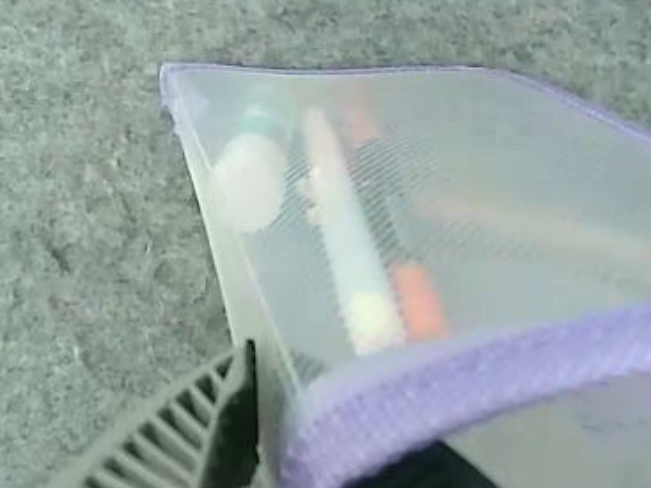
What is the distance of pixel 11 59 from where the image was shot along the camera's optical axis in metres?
0.275

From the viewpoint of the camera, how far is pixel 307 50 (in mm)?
295

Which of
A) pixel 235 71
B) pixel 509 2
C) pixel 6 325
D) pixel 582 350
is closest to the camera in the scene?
pixel 582 350

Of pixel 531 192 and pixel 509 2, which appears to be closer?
pixel 531 192

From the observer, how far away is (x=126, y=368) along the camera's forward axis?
259 mm

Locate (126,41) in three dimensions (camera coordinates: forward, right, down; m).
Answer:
(0.283, -0.070, -0.072)

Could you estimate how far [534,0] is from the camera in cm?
31.6

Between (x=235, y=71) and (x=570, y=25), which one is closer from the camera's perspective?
(x=235, y=71)

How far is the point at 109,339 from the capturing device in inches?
10.26

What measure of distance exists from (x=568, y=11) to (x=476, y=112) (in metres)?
0.076

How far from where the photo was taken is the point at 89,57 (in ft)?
0.917

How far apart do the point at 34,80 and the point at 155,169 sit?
51 mm

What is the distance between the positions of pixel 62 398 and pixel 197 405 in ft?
0.496

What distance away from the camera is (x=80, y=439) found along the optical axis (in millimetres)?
253

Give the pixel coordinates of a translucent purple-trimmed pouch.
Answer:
(557, 256)

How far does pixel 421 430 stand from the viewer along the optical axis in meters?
0.100

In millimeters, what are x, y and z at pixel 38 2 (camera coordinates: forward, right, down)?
(281, -101, -85)

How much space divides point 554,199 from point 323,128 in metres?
0.079
